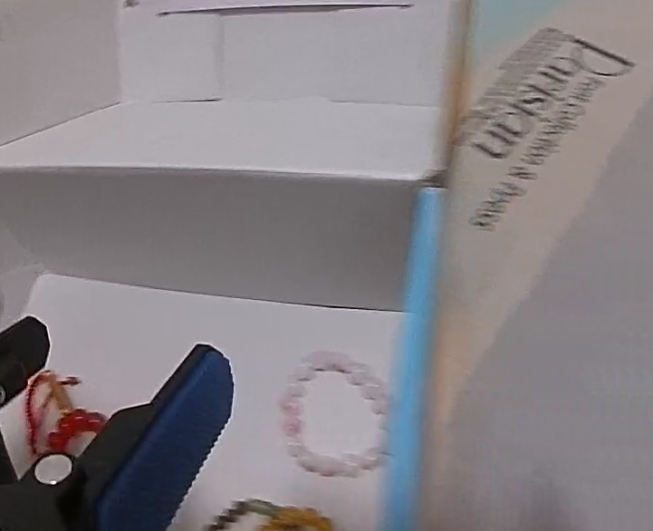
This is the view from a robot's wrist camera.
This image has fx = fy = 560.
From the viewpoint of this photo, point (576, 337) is 306mm away.
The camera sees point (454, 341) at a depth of 325mm.
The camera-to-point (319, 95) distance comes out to 476mm.
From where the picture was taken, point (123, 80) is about 523mm away.
